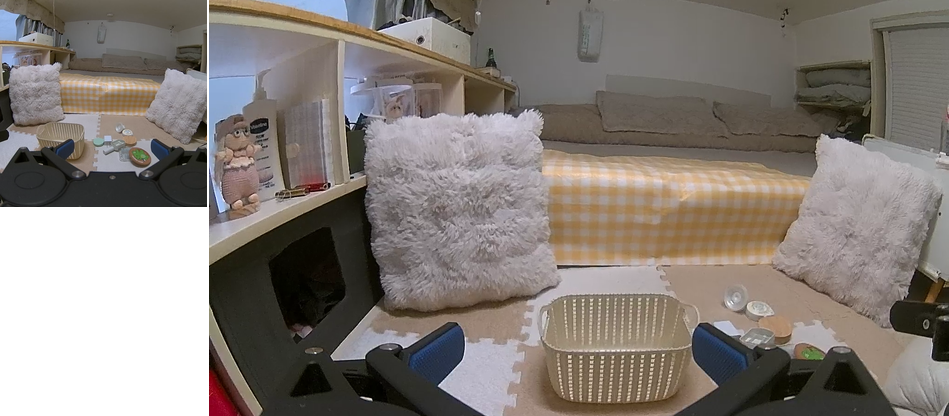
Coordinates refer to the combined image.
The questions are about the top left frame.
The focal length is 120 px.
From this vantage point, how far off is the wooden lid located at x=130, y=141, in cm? Approximately 52.0 cm
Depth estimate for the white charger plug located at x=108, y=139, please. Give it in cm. Approximately 52.1 cm
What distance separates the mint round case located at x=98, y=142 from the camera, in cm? Approximately 52.2 cm
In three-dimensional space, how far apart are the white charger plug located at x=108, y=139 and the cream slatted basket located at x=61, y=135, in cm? Approximately 22.4 cm
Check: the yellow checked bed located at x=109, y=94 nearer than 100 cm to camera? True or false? True
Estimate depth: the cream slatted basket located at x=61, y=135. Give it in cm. Approximately 53.3 cm
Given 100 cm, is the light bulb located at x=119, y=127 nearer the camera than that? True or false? True
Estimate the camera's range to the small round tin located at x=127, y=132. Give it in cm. Approximately 59.0 cm
